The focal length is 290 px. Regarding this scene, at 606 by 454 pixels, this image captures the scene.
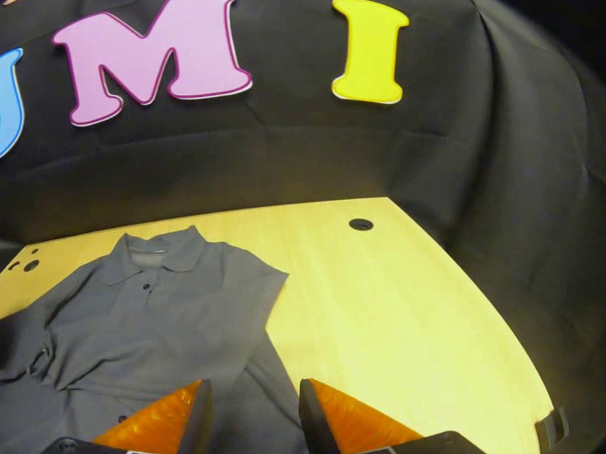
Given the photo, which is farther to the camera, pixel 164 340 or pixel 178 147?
pixel 178 147

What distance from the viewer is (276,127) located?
0.563 metres

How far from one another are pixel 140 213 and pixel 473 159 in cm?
91.8

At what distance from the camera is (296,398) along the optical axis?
0.254 m

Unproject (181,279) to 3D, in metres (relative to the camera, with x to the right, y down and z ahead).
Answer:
(-0.212, 0.103, 0.452)

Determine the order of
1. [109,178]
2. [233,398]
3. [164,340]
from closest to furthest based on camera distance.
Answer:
[233,398] < [164,340] < [109,178]

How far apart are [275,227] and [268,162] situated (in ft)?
0.554

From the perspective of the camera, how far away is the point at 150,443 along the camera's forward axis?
5.9 cm

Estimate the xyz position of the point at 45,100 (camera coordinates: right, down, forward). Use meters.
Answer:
(-0.472, -0.324, 0.323)

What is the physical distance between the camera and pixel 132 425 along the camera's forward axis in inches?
2.66

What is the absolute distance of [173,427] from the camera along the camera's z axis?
0.074 m

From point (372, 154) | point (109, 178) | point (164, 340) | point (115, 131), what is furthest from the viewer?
point (372, 154)

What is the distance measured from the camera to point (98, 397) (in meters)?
0.210

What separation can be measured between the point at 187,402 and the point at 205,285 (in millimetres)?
353

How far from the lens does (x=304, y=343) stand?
1.110 ft

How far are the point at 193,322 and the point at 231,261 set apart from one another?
16.3 centimetres

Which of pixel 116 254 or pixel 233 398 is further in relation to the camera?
pixel 116 254

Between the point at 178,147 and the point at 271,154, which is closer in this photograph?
the point at 178,147

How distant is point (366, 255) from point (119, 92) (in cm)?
59.1

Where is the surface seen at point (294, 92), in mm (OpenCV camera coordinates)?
(-3, -309, 512)

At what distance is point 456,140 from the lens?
2.166ft

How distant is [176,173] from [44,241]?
52.1 cm

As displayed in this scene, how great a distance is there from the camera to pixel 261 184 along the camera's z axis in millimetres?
661
